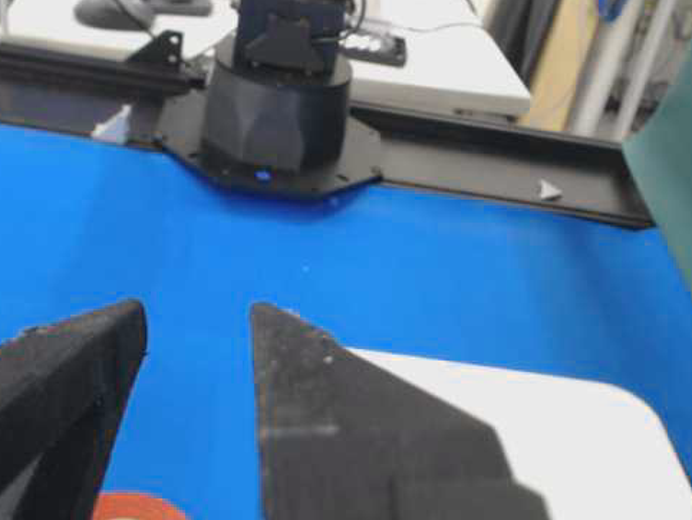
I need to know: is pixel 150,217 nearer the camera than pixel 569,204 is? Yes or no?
Yes
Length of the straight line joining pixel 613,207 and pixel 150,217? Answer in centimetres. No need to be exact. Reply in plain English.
Looks like 41 centimetres.
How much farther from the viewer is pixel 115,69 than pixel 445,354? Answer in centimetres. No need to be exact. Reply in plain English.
Estimated 28 centimetres.
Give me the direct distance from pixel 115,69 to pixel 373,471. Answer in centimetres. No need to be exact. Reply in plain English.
roughly 88 centimetres
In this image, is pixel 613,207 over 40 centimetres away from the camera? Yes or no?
Yes
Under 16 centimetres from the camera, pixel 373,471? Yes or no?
Yes
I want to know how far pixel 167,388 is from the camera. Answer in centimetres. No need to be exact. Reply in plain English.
Around 55 centimetres.
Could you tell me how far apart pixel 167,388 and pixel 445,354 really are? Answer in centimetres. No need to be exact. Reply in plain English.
Around 19 centimetres, point to point.
